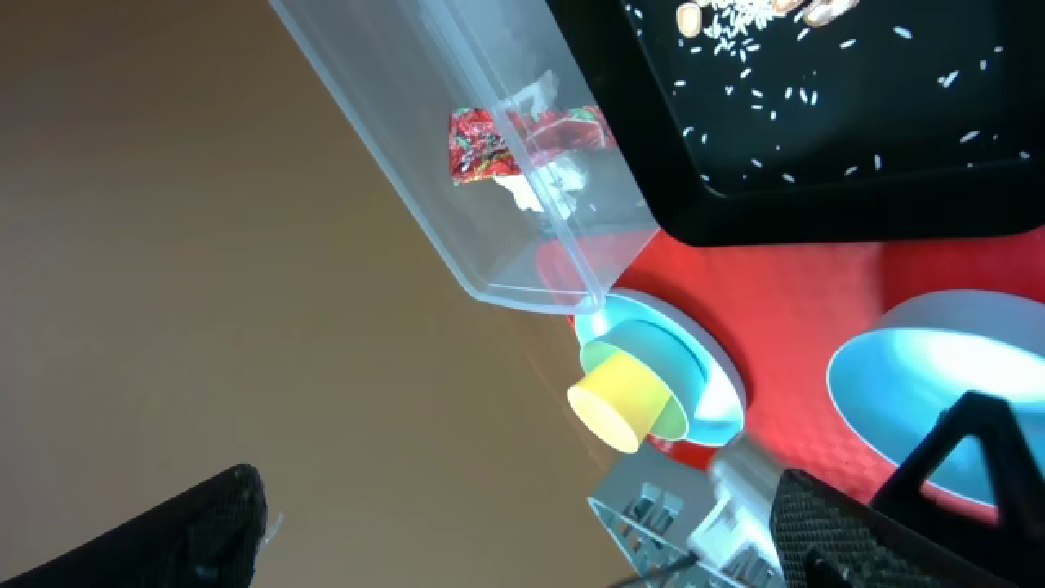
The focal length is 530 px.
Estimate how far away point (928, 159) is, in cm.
23.4
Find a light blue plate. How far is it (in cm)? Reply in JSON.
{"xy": [715, 418], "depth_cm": 47.9}
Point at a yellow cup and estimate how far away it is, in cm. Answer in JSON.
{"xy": [618, 399], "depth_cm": 43.0}
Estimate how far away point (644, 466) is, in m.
0.615
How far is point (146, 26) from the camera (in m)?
0.528
